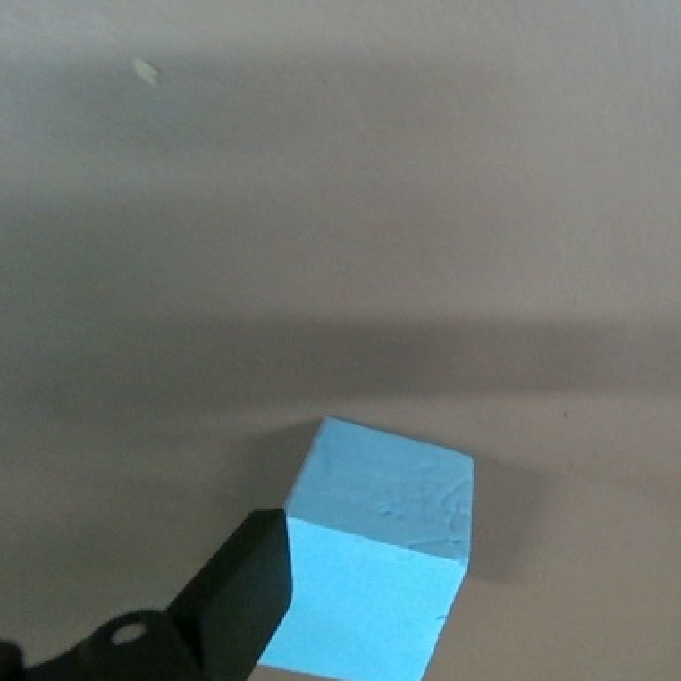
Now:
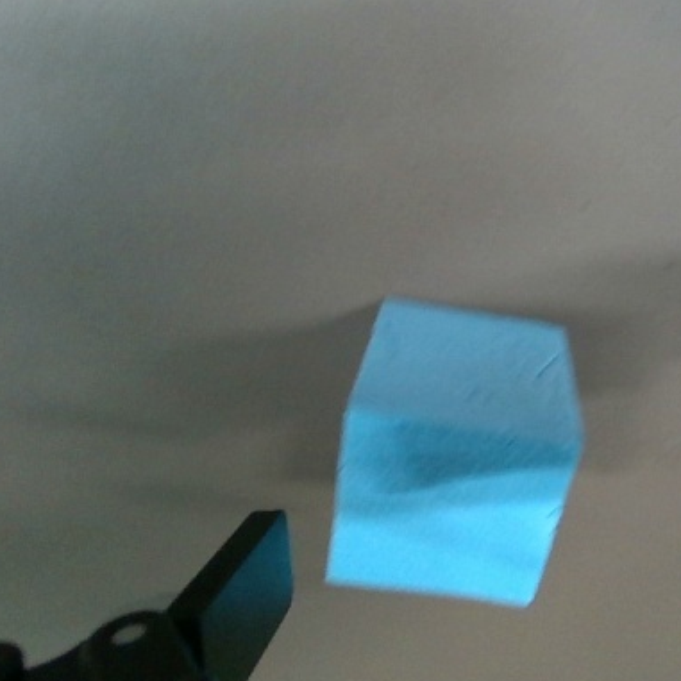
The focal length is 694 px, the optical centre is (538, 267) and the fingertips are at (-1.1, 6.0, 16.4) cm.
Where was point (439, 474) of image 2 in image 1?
[349, 577]
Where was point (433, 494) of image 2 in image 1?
[341, 595]
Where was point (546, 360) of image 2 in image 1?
[452, 485]
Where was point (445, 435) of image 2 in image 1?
[359, 544]
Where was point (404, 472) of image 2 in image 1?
[321, 573]
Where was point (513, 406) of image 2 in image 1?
[420, 524]
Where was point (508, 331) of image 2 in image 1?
[425, 457]
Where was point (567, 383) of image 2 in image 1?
[467, 507]
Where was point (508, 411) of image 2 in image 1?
[414, 529]
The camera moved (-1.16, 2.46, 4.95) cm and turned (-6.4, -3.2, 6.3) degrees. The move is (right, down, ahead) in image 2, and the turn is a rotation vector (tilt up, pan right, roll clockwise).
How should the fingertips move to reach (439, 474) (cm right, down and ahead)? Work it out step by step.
Same point in image 1: (349, 577)
Lens distortion: small, but there's too little parallax to triangulate reliably
Depth by eye ≈ 16.4 cm
Right of the camera = (x - centre x) × depth / focal length = (439 - 538) × 16.4 / 694 = -2.3 cm
Down from the camera = (y - centre y) × depth / focal length = (474 - 267) × 16.4 / 694 = 4.9 cm
From the fingertips = (right, down, depth) - fingertips = (-2.3, 4.9, 16.4) - (-1.1, 6.0, 16.4) = (-1.2, -1.1, 0.0) cm
Is that point where the fingertips would close? maybe
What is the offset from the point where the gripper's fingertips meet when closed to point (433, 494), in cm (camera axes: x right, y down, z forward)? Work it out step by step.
Same point in image 1: (341, 595)
Lens distortion: small, but there's too little parallax to triangulate reliably
Depth by eye ≈ 16.6 cm
Right of the camera = (x - centre x) × depth / focal length = (433 - 538) × 16.6 / 694 = -2.5 cm
Down from the camera = (y - centre y) × depth / focal length = (494 - 267) × 16.6 / 694 = 5.4 cm
From the fingertips = (right, down, depth) - fingertips = (-2.5, 5.4, 16.6) - (-1.1, 6.0, 16.4) = (-1.4, -0.6, 0.2) cm
Is that point where the fingertips would close? yes
